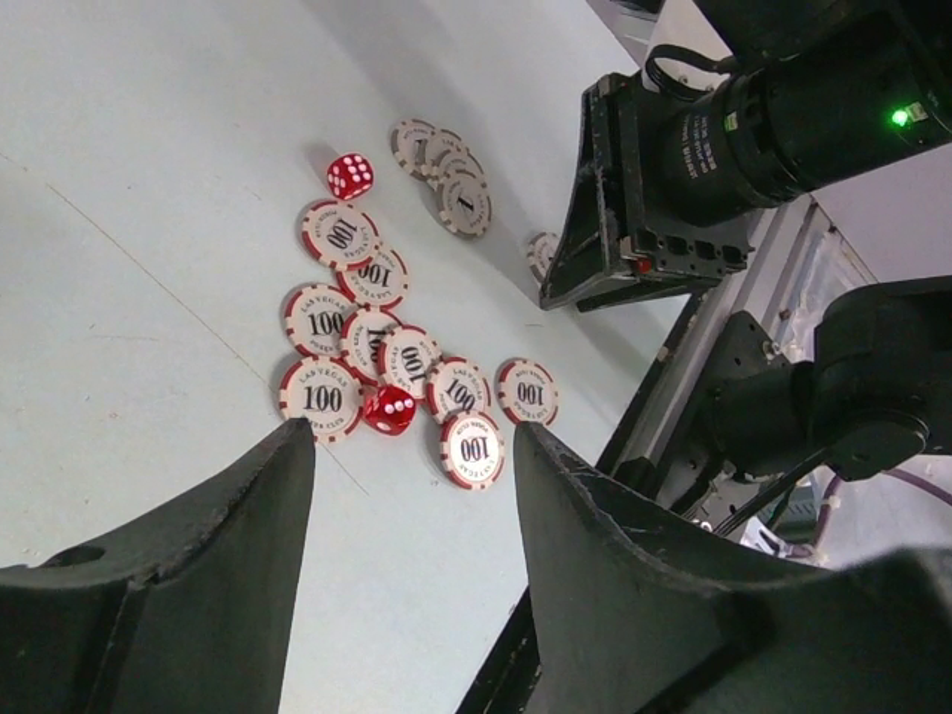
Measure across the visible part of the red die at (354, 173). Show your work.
Real size ≈ 2.4 cm
Endpoints: (329, 187), (371, 165)
Size in pixels = √((371 - 329)² + (187 - 165)²) = 47 px
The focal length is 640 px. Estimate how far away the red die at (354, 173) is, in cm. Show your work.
Depth = focal length × real size / size in pixels = 640 × 2.4 / 47 = 32.7 cm
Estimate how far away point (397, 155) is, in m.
0.360
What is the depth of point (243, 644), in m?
0.092
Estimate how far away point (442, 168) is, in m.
0.362
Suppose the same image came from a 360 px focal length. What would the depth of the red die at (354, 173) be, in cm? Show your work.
Depth = focal length × real size / size in pixels = 360 × 2.4 / 47 = 18.4 cm
